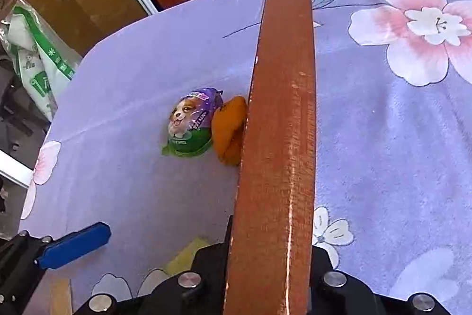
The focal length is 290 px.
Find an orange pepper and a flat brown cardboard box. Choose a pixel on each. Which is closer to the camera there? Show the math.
Orange pepper: pixel (231, 131), depth ≈ 19.3 cm
Flat brown cardboard box: pixel (280, 150), depth ≈ 9.0 cm
Compare the depths: 9.0 < 19.3
Closer to the camera: flat brown cardboard box
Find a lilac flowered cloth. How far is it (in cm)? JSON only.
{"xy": [431, 155], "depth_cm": 17.1}
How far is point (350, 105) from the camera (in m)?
0.209
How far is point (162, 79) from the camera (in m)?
0.301
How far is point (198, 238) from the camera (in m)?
0.197
